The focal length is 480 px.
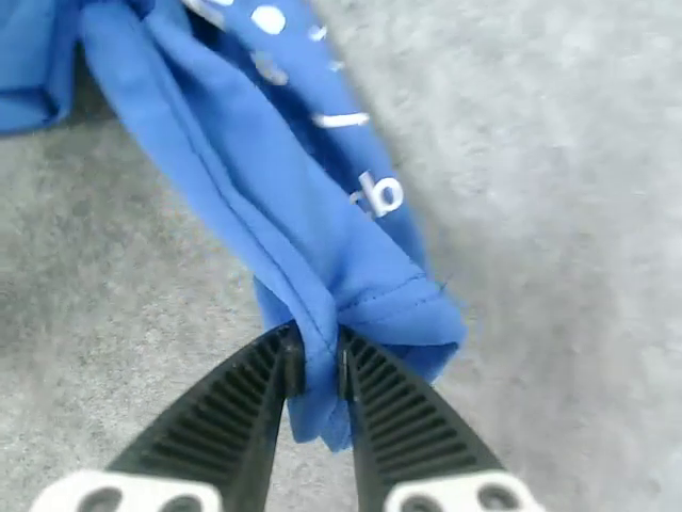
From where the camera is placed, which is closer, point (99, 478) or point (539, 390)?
point (99, 478)

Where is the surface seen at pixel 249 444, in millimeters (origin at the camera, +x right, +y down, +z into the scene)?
(-19, 34, 89)

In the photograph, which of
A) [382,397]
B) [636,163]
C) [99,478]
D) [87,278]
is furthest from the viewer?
[636,163]

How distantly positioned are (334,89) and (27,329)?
173 millimetres

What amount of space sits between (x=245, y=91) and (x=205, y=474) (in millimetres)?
125

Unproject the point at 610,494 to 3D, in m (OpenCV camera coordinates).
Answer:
(0.151, 0.139, 0.281)

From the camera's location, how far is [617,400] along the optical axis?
0.889 feet

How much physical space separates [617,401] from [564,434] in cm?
3.6

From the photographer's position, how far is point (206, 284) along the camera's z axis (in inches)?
8.85

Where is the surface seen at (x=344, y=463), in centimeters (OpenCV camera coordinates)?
(-0.4, 10.8, 25.2)

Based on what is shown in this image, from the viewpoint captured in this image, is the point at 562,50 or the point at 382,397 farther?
the point at 562,50

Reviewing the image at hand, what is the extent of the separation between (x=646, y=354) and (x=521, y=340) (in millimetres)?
76

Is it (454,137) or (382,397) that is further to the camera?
(454,137)

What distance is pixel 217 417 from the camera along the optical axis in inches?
3.64

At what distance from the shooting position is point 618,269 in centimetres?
25.6

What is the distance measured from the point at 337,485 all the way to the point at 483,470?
195mm

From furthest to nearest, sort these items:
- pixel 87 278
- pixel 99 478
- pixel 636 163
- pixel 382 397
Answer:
pixel 636 163 > pixel 87 278 > pixel 382 397 > pixel 99 478

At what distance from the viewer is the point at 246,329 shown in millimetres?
232

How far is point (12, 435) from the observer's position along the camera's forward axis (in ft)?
0.737

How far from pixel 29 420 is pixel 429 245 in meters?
0.207

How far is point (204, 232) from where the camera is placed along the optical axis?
0.221 metres

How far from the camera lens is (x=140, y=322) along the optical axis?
224 millimetres

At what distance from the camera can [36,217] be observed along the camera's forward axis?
0.209 meters
